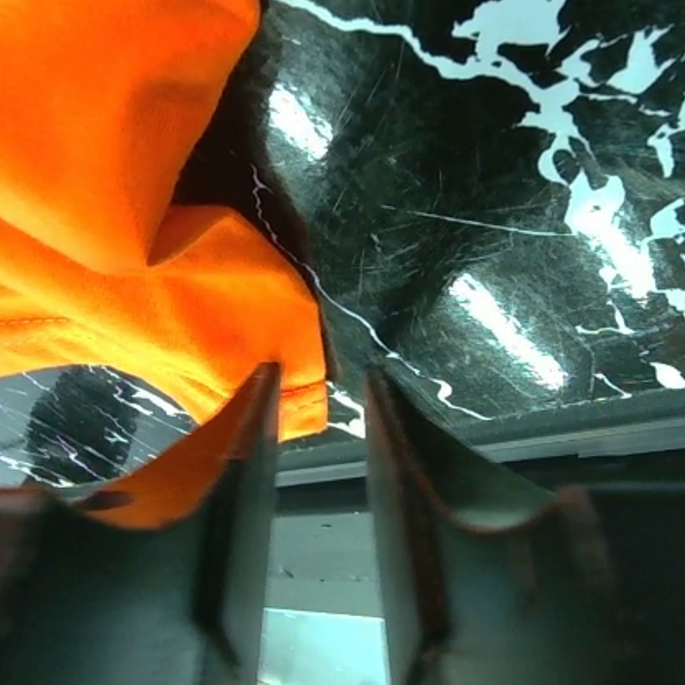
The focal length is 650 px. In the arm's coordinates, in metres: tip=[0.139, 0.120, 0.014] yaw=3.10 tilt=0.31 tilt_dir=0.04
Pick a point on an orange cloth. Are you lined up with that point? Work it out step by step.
Orange cloth: pixel (15, 60)
Spot straight below the gripper: (327, 361)
Offset right in the picture ≈ -0.045 m
Offset up in the picture ≈ 0.076 m
Picture right, in the arm's axes = (cos(yaw), sin(yaw)) = (cos(3.10), sin(3.10)) = (-0.999, 0.042)
Picture up, in the arm's axes = (-sin(yaw), cos(yaw)) = (-0.042, -0.999)
Move = offset right * picture right + offset up * picture up = -0.045 * (-0.999, 0.042) + 0.076 * (-0.042, -0.999) = (0.042, -0.078) m
New position = tip + move = (0.139, 0.120) + (0.042, -0.078) = (0.181, 0.042) m
Length of the move = sqrt(0.042^2 + (-0.078)^2) = 0.089 m
Lined up (within 0.02 m)? 0.089 >= 0.02, so no
